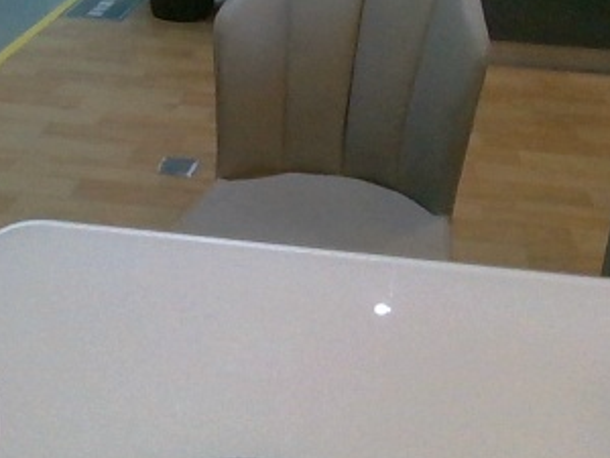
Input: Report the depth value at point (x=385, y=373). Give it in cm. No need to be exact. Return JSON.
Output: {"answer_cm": 66}
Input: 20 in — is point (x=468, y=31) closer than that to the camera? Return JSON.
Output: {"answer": false}
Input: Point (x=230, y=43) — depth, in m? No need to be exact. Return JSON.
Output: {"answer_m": 1.23}
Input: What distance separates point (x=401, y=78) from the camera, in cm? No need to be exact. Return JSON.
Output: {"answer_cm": 127}
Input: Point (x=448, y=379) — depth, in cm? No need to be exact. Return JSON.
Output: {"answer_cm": 65}
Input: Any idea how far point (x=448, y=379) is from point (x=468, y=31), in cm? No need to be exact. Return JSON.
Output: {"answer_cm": 66}
